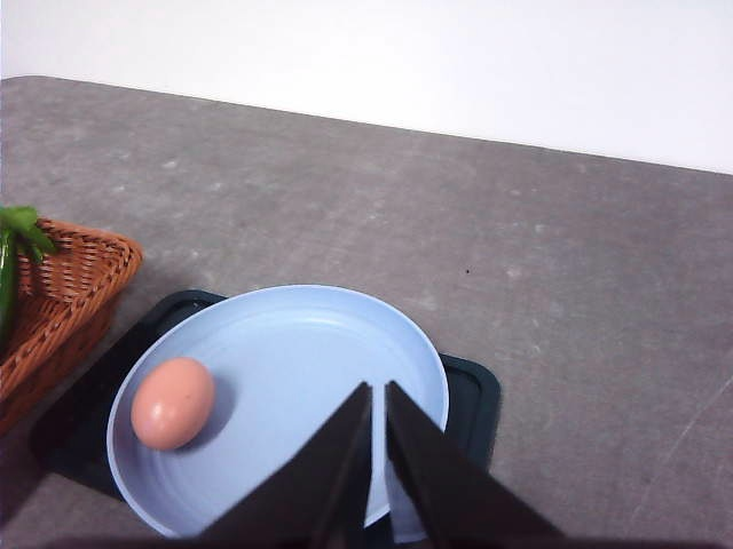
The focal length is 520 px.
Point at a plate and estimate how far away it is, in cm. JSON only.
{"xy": [286, 351], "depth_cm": 36.9}
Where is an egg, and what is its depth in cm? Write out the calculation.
Location: (174, 397)
Edges: (151, 446), (194, 360)
Size in pixels = sqrt((194 - 151)^2 + (446 - 360)^2) = 96 px
Physical size ≈ 5.3 cm
Distance from the camera = focal length * physical size / size in pixels = 520 * 5.3 / 96 = 28.7 cm
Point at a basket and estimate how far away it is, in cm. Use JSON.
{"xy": [49, 336], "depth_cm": 30.3}
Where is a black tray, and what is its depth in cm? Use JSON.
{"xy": [70, 434], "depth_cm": 31.6}
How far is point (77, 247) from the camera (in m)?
0.390
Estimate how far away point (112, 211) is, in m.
0.530
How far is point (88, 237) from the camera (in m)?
0.385
